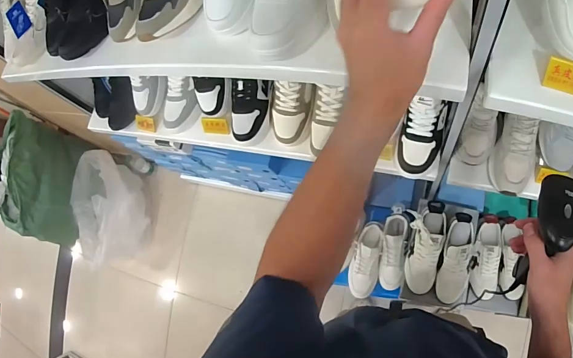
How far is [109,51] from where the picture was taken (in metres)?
0.63

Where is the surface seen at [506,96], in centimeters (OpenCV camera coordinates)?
(27.1, -10.9, 40.6)

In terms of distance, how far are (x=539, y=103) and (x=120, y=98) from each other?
1.03 m

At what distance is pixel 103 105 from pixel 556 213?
1175 millimetres

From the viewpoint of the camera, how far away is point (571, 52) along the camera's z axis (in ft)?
1.12

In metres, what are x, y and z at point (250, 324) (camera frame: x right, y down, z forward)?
(-0.040, 0.142, 0.352)

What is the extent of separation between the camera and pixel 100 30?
0.60m

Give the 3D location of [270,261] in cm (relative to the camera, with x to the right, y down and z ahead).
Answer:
(-1.8, 8.7, 39.5)

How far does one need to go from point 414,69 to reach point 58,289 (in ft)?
8.08

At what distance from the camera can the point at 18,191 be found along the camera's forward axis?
1293mm

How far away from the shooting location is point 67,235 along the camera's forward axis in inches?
63.31

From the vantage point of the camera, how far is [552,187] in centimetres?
35.7

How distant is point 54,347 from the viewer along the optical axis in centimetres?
199.1

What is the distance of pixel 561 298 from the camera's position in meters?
0.34

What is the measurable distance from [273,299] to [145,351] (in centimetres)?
176.2

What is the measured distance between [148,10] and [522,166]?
0.78m

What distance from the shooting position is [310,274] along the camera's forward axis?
0.39 metres
